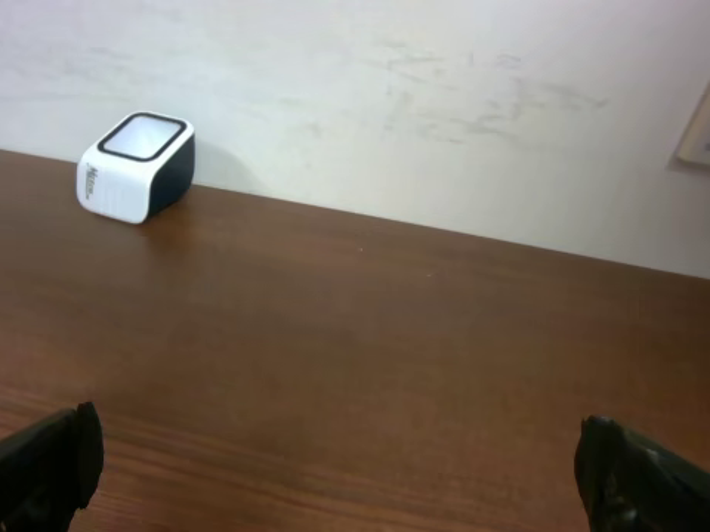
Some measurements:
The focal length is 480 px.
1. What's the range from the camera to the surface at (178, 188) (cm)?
It's 55.8 cm away.
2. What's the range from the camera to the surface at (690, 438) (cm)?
It's 36.9 cm away.
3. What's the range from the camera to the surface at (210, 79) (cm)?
It's 56.5 cm away.
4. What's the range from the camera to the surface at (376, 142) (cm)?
It's 58.9 cm away.
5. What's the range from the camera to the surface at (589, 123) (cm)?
It's 56.1 cm away.
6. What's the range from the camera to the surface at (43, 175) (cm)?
It's 57.7 cm away.
